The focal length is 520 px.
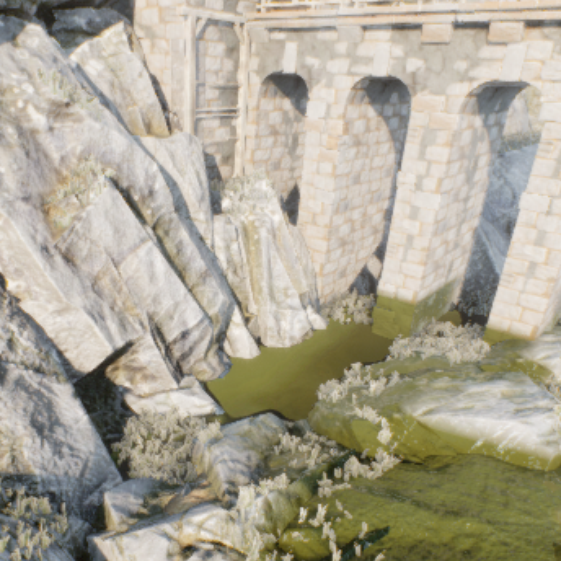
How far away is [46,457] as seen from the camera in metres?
8.43

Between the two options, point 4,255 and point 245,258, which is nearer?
point 4,255

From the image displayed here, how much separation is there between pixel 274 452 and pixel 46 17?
11746 mm

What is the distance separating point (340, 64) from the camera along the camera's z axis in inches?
575

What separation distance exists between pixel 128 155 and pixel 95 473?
6.76 m

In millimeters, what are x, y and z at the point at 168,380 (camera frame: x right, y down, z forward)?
(-2595, 2328, 11562)

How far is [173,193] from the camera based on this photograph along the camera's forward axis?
13.5 metres

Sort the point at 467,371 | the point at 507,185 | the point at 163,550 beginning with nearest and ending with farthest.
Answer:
the point at 163,550 < the point at 467,371 < the point at 507,185

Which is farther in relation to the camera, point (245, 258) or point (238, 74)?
point (238, 74)

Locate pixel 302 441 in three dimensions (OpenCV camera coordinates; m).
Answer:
(0.41, 3.37, 10.66)

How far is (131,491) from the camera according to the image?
8.77 metres

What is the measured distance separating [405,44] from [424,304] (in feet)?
22.0

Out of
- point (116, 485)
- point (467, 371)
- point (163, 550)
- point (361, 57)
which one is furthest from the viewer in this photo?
point (361, 57)

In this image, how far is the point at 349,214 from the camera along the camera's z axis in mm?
16765

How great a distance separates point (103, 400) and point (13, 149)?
5.35 meters

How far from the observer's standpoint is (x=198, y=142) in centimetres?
1452

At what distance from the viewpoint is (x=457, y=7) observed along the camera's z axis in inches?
489

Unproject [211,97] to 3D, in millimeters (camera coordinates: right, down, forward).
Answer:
(-2105, -5222, 15569)

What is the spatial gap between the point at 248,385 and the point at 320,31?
9506 mm

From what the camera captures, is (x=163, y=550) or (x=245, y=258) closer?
(x=163, y=550)

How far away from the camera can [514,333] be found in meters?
13.5

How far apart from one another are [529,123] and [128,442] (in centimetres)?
2274

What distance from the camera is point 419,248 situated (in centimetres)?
1443
